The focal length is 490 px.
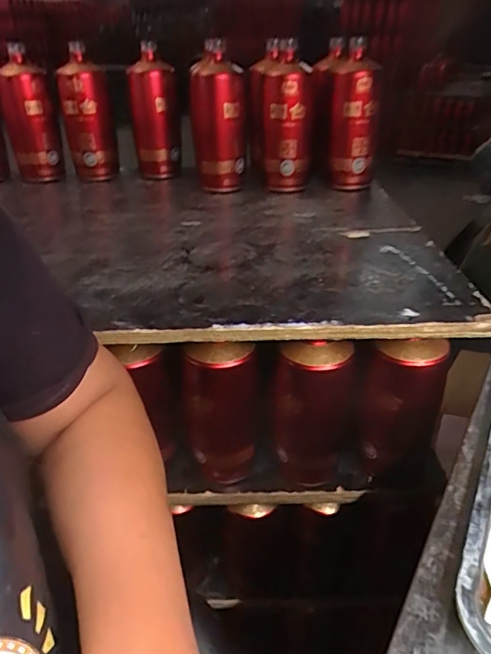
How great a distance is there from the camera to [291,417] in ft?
1.79

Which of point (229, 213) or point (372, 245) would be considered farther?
point (229, 213)

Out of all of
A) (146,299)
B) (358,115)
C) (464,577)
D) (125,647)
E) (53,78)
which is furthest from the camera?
(53,78)

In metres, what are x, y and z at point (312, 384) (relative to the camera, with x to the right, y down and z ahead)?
(0.071, 0.061, 0.521)

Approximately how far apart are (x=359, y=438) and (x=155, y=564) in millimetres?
328

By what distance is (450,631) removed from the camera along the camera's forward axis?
281 mm

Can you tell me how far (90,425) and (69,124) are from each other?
0.71m

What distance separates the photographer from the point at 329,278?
0.51 m

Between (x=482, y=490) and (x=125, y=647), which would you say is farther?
(x=482, y=490)

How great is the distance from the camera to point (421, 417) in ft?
1.61

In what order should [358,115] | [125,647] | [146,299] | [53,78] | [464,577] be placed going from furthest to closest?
1. [53,78]
2. [358,115]
3. [146,299]
4. [464,577]
5. [125,647]

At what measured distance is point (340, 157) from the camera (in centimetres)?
77.6

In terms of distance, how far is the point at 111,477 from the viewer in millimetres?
282

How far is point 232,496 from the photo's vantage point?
549mm

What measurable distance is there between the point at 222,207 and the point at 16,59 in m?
0.43

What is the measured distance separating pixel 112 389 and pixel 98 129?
0.67 metres

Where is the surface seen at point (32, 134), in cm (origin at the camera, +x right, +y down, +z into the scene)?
(-37.3, -33.9, 85.8)

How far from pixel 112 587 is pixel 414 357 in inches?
13.38

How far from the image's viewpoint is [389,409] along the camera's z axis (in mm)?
499

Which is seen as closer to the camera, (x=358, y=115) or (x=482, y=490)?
(x=482, y=490)

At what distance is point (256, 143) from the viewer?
2.613 feet

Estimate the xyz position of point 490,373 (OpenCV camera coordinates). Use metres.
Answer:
(0.241, 0.045, 0.481)

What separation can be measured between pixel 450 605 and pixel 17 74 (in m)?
0.94
